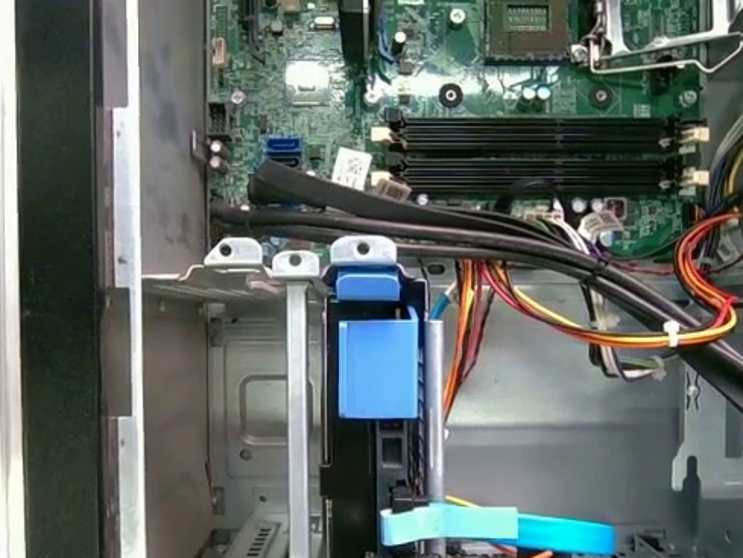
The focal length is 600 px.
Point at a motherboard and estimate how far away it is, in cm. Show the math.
Pixel: (445, 75)
Opposite edges: (209, 58), (682, 125)
Size in pixels = √((682 − 209)² + (125 − 58)²) = 478 px
True size ≈ 23.4 cm
Distance = focal length × true size ÷ size in pixels = 600 × 23.4 ÷ 478 = 29.4 cm
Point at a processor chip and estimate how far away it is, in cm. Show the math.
Pixel: (526, 11)
Opposite edges: (485, 20), (569, 20)
Size in pixels = 569 − 485 = 84 px
True size ≈ 4.1 cm
Distance = focal length × true size ÷ size in pixels = 600 × 4.1 ÷ 84 = 29.3 cm
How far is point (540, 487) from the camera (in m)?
0.318
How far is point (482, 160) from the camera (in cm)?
29.2
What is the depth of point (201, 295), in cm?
25.6
